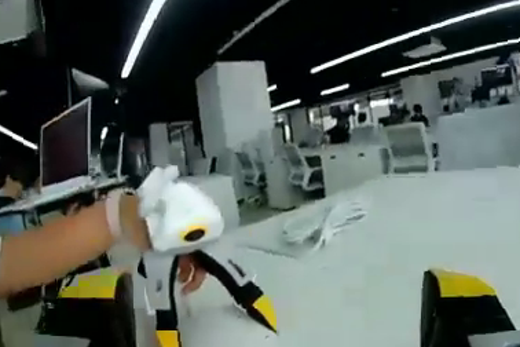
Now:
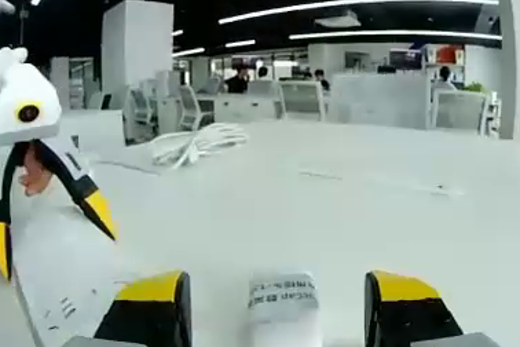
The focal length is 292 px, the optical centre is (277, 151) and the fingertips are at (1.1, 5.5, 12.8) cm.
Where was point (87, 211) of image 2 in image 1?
[251, 313]
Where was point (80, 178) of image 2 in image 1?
[245, 284]
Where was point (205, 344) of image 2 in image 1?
out of view
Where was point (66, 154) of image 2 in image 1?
[229, 262]
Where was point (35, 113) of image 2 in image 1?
[200, 234]
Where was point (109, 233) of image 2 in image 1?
[271, 328]
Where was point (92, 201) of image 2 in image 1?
[258, 305]
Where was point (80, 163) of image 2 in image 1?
[243, 269]
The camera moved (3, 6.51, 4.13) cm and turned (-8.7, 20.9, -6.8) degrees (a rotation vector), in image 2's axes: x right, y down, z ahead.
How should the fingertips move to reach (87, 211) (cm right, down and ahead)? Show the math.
Match in image 1: (251, 313)
Lens distortion: too large to triangulate
Estimated depth: about 23.1 cm
Right of the camera: about -18.2 cm
Down from the camera: about 5.7 cm
Offset = (right, down, depth) - fingertips = (-18.2, 5.7, 23.1) - (1.1, 5.5, 12.8) = (-19.3, 0.2, 10.3) cm
Would the fingertips close on that exact spot? no
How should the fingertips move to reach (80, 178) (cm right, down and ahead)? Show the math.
Match in image 1: (245, 284)
Lens distortion: too large to triangulate
Estimated depth: about 23.8 cm
Right of the camera: about -19.4 cm
Down from the camera: about 2.6 cm
Offset = (right, down, depth) - fingertips = (-19.4, 2.6, 23.8) - (1.1, 5.5, 12.8) = (-20.5, -2.9, 11.0) cm
Would the fingertips close on that exact spot? no
